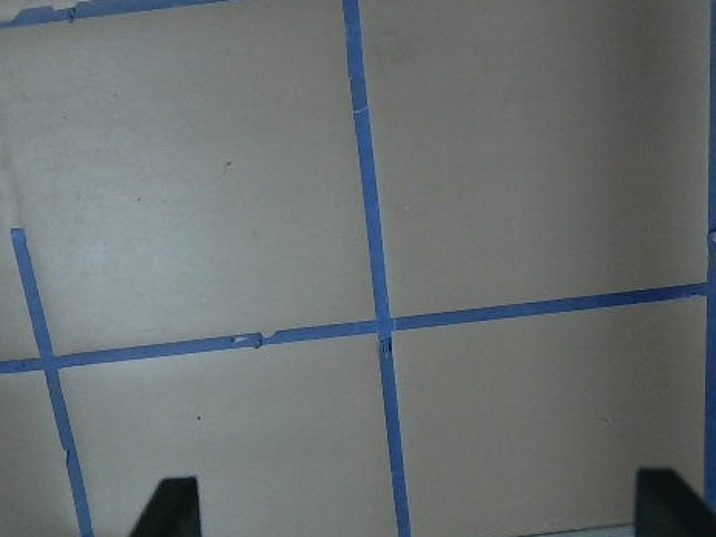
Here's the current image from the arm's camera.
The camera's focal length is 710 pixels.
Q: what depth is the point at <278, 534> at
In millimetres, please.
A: ~577 mm
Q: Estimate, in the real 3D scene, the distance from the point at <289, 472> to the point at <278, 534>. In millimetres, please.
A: ~56 mm
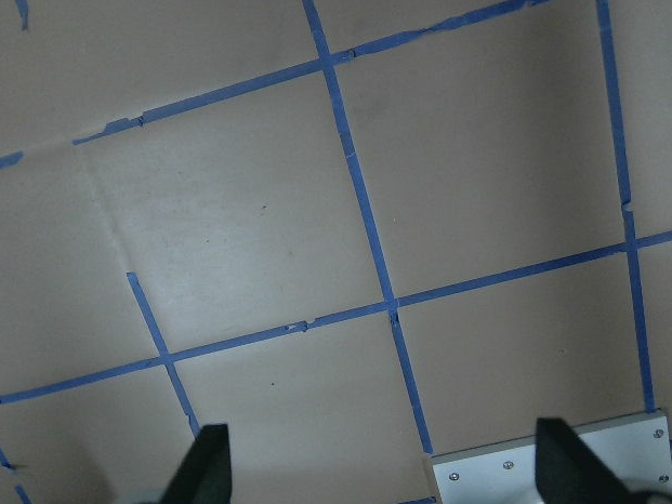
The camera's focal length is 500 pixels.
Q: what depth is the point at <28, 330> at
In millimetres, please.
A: ~539 mm
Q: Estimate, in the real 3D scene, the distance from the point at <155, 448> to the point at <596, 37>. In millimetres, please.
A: ~616 mm
